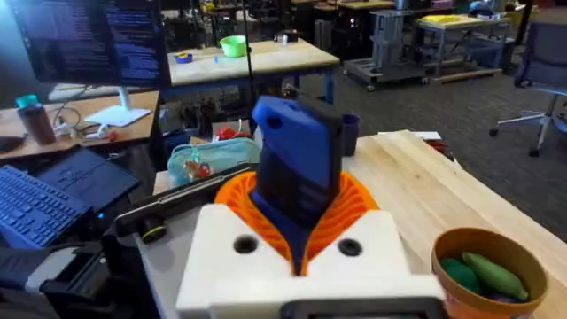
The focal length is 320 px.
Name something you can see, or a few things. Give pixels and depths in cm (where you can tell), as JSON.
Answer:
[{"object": "bucket", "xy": [486, 241], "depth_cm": 50.1}, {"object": "screwdriver", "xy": [297, 159]}]

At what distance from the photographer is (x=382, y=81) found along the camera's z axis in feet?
10.697

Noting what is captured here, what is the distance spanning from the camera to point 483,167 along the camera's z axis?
6.600 feet

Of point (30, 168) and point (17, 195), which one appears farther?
point (30, 168)

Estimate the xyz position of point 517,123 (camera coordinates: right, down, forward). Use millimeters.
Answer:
(1682, -229, 2360)

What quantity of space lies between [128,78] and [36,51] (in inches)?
12.26

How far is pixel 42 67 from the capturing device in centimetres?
111.4

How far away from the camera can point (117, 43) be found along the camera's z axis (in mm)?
1044

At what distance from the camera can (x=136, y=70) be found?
1085 mm

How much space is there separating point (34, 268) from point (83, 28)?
97.4 cm

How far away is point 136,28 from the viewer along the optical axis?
1012 mm

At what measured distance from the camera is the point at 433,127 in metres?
2.478

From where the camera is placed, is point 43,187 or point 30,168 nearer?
point 43,187

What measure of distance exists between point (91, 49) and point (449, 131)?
7.496ft

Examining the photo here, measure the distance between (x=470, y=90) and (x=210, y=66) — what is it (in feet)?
8.309

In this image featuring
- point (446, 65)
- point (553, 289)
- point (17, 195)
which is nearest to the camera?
point (553, 289)

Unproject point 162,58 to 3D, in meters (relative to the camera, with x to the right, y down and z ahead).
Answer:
(-0.407, -0.316, 1.056)

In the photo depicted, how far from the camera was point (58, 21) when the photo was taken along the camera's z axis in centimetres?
102.5
